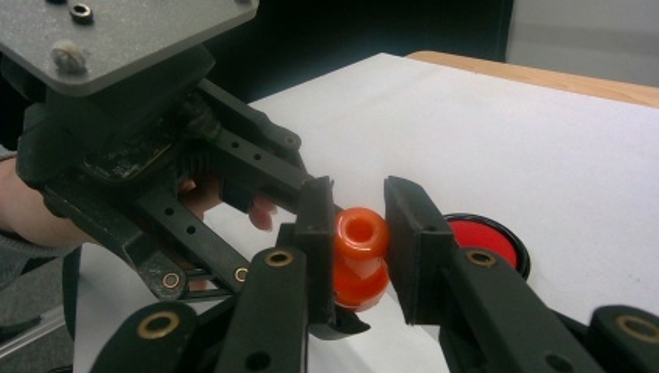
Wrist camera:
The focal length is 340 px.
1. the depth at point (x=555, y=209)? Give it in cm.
It's roughly 23.5cm from the lens.
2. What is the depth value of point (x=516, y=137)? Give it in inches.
Point (x=516, y=137) sits about 12.4in away.
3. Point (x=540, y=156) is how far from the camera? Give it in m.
Estimated at 0.287m.
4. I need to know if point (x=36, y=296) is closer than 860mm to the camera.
Nope
